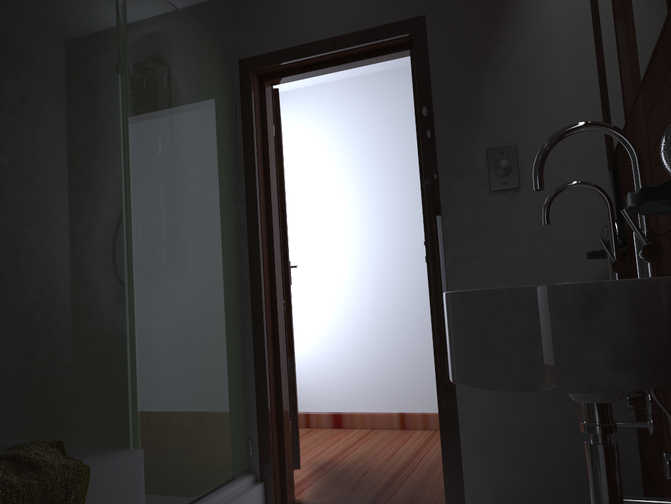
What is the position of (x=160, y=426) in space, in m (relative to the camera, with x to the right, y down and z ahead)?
(-0.60, 0.60, 1.98)

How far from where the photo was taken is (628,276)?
178 centimetres

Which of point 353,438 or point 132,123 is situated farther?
point 353,438

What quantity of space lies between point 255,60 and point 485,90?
104 cm

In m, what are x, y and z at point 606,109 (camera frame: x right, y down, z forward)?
(0.90, -0.48, 1.94)

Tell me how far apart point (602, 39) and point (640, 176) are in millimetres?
977

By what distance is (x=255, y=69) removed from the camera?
8.64ft

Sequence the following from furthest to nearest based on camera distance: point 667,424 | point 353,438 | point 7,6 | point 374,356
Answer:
point 374,356, point 353,438, point 7,6, point 667,424

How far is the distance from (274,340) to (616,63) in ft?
5.61

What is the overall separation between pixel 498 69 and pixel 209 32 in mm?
1232

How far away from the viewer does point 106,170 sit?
1.94 metres

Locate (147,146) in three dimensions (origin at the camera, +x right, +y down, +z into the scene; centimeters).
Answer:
(-67, -37, 205)

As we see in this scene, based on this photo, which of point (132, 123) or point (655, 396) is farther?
point (132, 123)

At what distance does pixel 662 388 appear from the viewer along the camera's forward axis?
1341mm

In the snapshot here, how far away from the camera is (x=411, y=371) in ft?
12.7

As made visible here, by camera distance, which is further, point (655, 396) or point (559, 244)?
point (559, 244)

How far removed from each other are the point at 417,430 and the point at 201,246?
2204mm

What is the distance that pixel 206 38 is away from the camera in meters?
2.49

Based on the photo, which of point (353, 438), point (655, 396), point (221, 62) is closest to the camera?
point (655, 396)

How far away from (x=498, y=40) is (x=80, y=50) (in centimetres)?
154

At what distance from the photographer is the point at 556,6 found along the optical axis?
2172mm

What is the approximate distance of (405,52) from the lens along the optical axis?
247 centimetres

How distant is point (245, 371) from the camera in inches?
99.9
